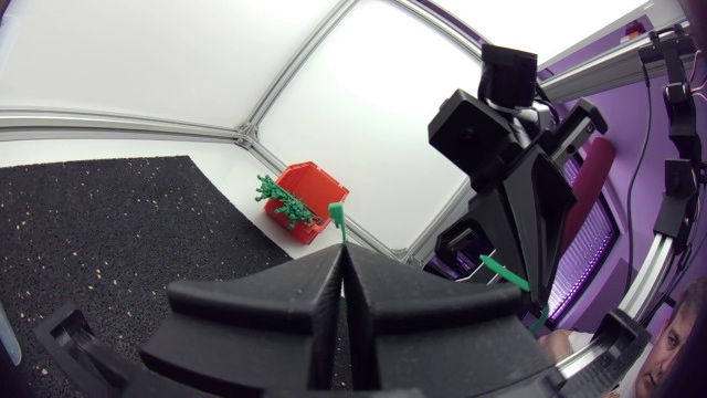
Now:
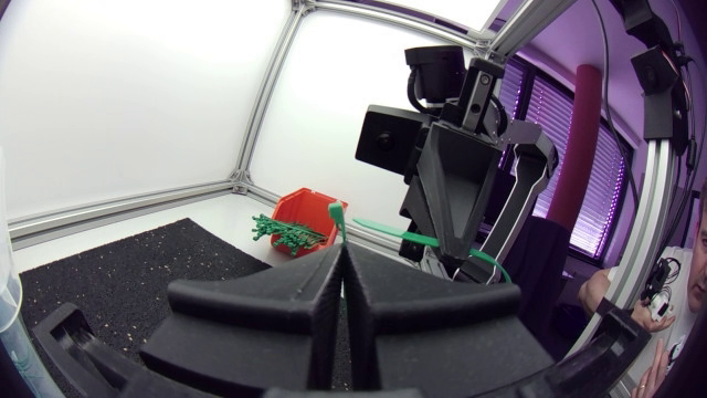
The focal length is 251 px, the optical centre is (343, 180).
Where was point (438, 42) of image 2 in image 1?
[483, 68]
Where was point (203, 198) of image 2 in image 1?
[206, 140]
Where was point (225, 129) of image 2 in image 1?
[250, 79]
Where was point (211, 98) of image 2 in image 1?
[249, 43]
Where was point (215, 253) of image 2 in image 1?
[208, 202]
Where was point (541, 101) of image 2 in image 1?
hidden
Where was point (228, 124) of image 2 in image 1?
[254, 74]
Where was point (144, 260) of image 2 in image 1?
[132, 188]
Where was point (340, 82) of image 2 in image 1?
[379, 71]
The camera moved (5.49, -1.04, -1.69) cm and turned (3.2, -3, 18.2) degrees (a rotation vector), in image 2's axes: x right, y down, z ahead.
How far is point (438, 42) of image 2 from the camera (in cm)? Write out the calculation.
Same point in image 1: (483, 68)
Lens distortion: too large to triangulate
Estimated depth ≈ 72.3 cm
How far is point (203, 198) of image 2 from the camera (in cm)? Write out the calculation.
Same point in image 1: (206, 140)
Lens distortion: too large to triangulate
Estimated depth ≈ 68.2 cm
